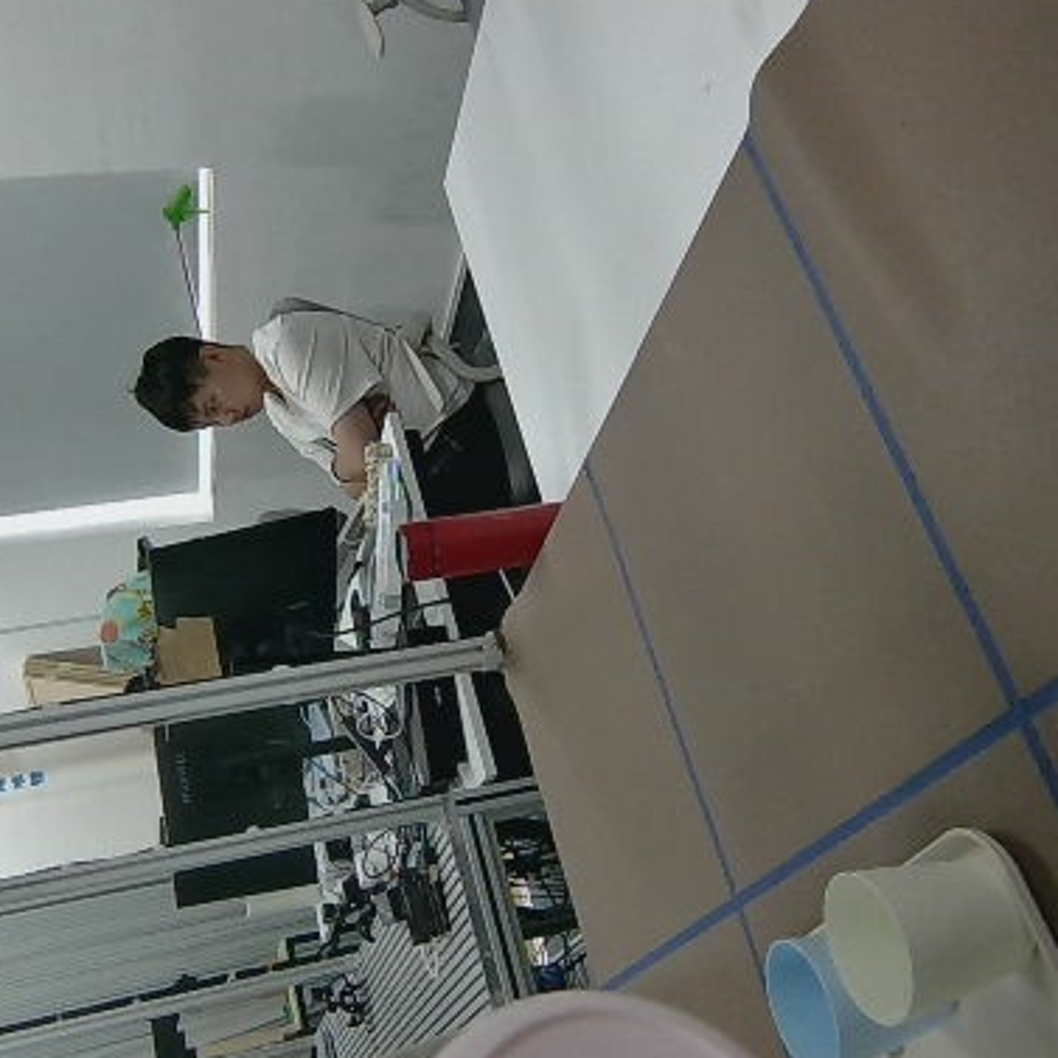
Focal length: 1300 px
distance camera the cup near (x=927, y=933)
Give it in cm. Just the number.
62.9
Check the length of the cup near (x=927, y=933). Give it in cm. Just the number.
9.6
